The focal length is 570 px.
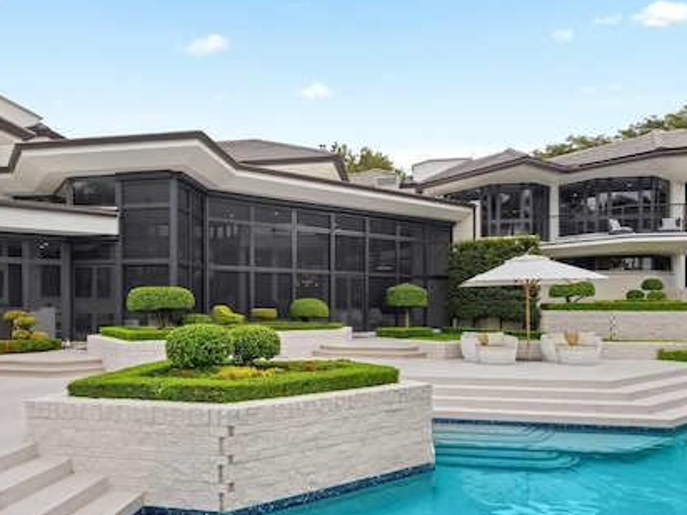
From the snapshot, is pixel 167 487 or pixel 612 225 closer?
pixel 167 487

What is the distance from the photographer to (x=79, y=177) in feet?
55.0

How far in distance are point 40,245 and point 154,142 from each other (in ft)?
16.3

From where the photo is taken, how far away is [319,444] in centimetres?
694

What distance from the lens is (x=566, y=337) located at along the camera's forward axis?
15.3 meters

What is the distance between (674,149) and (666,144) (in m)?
0.94

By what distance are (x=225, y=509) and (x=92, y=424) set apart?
5.96 feet

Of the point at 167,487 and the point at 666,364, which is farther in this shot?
the point at 666,364

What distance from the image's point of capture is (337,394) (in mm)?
7292

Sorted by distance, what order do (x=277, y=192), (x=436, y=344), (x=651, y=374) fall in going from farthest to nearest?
(x=277, y=192) > (x=436, y=344) > (x=651, y=374)

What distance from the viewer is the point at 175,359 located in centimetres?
782

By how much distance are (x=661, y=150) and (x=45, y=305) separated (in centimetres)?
2273

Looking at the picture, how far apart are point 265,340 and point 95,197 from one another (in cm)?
1088

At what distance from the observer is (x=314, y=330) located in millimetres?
16658

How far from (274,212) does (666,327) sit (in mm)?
13835

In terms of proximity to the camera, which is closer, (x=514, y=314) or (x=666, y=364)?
(x=666, y=364)

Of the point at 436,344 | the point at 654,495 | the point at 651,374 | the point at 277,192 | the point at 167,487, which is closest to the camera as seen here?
the point at 167,487

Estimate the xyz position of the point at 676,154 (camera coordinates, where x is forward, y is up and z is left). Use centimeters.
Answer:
(2301, 399, -1276)

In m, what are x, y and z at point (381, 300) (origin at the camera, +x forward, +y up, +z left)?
(23.21, -1.76, -1.46)

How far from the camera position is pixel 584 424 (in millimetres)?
10716

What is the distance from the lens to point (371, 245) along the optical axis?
22908mm

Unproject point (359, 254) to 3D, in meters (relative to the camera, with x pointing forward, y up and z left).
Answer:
(22.51, 0.13, -0.57)

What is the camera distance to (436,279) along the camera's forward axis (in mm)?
24819
